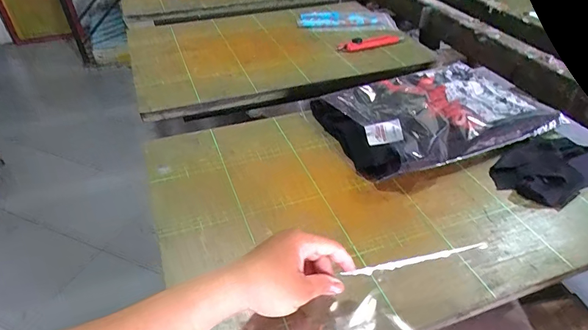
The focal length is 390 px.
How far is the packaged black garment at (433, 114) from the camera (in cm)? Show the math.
Edge pixels: (351, 161), (557, 110)
True size ≈ 34.2 cm
Size in the image = √((557 − 351)² + (161 − 110)²) = 212 px
Depth = focal length × true size ÷ size in the image = 390 × 34.2 ÷ 212 = 62.9 cm
